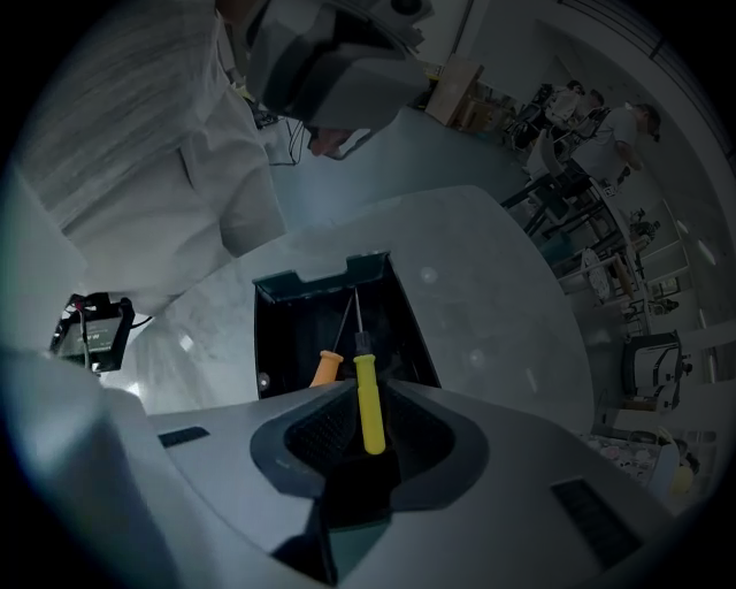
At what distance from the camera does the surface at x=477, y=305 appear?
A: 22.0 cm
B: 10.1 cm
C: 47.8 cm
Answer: A
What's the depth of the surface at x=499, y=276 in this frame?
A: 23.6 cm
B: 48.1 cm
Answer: A
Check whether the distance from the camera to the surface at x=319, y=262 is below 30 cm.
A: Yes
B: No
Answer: A
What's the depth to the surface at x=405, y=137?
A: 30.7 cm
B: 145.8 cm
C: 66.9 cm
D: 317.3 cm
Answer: B
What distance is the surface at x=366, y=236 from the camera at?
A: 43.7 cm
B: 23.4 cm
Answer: B
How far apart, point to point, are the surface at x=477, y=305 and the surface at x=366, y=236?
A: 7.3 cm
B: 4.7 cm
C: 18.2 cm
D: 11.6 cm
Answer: C
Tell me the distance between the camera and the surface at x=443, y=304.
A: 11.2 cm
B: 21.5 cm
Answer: B
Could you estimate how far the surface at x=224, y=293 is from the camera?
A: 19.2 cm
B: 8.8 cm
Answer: A
